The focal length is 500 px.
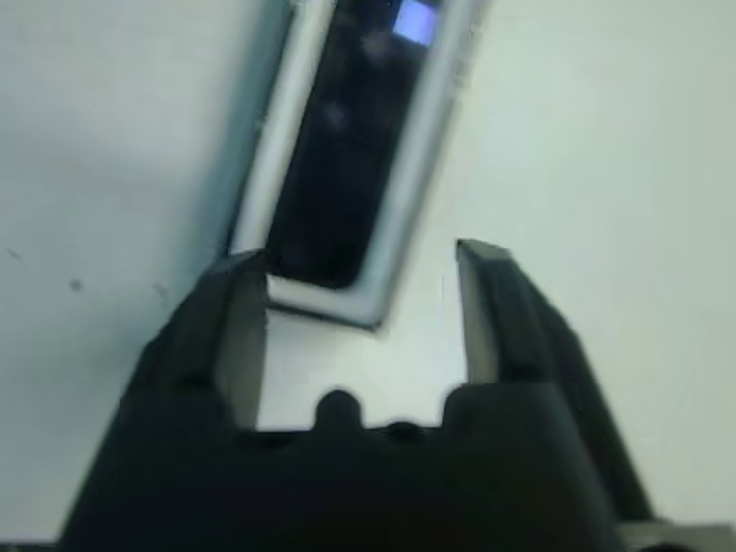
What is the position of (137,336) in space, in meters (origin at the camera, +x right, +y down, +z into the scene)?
(-0.064, 0.017, 0.136)

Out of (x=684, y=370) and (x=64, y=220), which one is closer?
(x=64, y=220)

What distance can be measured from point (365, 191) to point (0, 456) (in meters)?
0.12

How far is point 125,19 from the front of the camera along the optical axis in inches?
5.01

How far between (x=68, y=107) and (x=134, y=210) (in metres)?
0.03

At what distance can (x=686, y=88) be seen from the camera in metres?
0.18

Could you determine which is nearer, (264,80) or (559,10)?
(264,80)

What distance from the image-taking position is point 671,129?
18.0 cm

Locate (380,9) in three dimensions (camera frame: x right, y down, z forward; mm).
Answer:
(3, -66, 125)

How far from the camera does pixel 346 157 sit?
0.13 meters

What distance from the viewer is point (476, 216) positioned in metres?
0.16

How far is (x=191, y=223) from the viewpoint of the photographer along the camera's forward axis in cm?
13.7

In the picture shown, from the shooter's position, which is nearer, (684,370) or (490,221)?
(490,221)

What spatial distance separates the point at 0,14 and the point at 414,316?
137 mm

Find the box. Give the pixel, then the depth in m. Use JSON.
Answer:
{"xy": [448, 98], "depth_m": 0.131}

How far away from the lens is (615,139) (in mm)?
174

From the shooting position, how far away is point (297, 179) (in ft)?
0.41

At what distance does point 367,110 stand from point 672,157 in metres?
0.12
